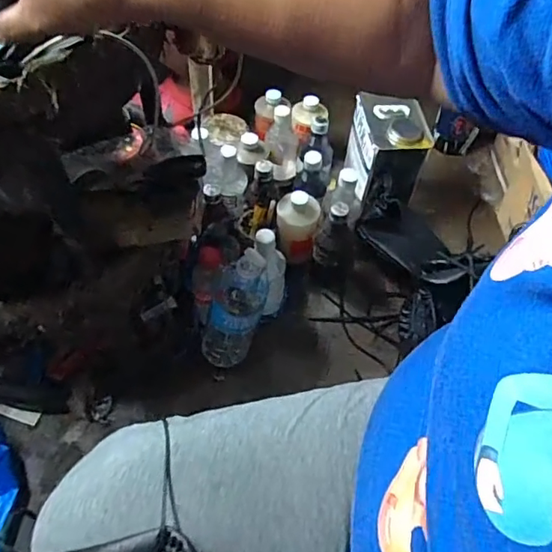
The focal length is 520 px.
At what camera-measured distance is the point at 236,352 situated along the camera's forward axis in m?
0.863

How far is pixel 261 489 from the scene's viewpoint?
0.356m

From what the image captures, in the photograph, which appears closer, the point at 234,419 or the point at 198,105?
the point at 234,419

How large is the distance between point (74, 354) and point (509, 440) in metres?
0.722

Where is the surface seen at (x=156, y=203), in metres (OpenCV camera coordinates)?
(-0.139, -0.086, 0.610)

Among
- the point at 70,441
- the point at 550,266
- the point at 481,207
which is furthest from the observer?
the point at 481,207

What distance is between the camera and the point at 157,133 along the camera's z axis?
708 millimetres

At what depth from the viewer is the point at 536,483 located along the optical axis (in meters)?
0.174

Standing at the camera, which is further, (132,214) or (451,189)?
(451,189)

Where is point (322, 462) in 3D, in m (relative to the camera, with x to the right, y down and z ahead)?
(0.032, 0.125, 0.365)

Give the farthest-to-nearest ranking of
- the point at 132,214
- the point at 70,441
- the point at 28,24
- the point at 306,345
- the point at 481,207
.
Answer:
the point at 481,207 → the point at 306,345 → the point at 70,441 → the point at 132,214 → the point at 28,24

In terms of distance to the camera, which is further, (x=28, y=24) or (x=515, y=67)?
(x=28, y=24)

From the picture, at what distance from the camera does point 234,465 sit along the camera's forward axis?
366mm

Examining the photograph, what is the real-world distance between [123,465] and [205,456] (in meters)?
0.055

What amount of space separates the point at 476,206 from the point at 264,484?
2.929 feet

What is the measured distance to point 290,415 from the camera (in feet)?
1.302

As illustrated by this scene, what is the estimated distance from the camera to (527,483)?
17.6 centimetres

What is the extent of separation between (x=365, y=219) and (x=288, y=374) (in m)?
0.291

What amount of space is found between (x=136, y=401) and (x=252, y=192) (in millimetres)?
379

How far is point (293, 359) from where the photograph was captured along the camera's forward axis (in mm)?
878

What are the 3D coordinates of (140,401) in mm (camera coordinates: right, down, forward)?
(-207, 190, 832)

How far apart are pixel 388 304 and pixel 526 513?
77.0 cm

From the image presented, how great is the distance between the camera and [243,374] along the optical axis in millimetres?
861
